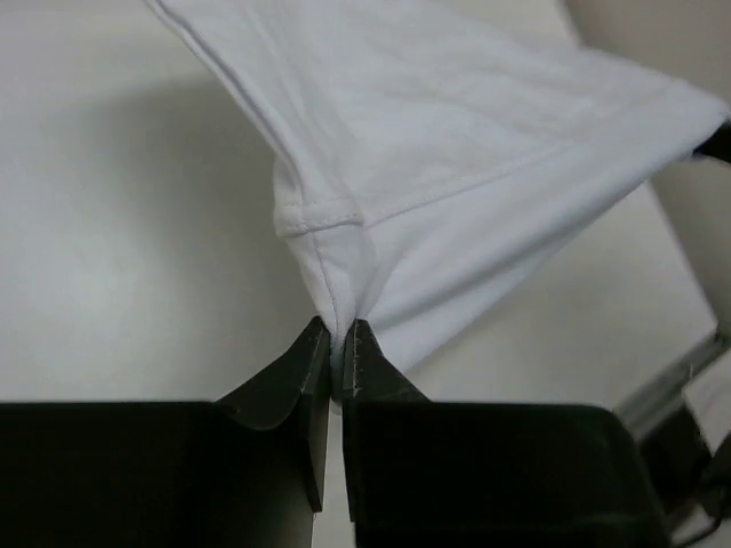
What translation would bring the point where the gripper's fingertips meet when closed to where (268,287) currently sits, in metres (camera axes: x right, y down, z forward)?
(-0.081, -0.008, 0.294)

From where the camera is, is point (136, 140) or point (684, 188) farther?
point (684, 188)

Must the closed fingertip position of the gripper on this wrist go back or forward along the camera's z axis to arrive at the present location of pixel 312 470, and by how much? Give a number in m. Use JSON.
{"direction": "back", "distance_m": 0.064}

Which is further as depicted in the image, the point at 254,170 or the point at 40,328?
the point at 254,170

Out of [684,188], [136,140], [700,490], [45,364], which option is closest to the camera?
[45,364]

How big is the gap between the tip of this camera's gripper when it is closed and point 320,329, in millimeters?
20

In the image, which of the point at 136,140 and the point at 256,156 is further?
the point at 256,156

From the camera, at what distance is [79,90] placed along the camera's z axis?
42.0 cm

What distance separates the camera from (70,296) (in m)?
0.379

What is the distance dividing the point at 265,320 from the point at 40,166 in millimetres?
241

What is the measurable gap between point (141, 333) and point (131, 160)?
16.6 centimetres

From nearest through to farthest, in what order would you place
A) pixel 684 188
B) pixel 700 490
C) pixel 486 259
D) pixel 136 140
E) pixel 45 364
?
1. pixel 486 259
2. pixel 45 364
3. pixel 136 140
4. pixel 700 490
5. pixel 684 188

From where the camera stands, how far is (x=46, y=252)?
1.247ft

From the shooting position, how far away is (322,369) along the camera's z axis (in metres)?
0.107

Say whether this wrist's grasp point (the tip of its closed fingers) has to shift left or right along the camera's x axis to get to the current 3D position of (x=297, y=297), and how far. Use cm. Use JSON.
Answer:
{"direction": "left", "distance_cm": 5.4}

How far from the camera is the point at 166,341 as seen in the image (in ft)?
1.306

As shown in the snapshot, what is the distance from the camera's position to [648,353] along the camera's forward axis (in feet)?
2.009

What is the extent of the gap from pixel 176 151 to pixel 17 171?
13.3 cm

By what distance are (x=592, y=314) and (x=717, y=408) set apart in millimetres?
248

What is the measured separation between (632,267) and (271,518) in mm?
708

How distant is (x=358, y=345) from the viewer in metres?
0.115

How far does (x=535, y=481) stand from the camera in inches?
1.19

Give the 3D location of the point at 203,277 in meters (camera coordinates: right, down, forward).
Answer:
(-0.144, 0.000, 0.423)

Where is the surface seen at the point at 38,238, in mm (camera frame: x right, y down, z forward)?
(-273, -35, 380)

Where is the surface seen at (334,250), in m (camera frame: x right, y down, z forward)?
(-0.008, -0.010, 0.156)

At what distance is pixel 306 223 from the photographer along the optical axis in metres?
0.155
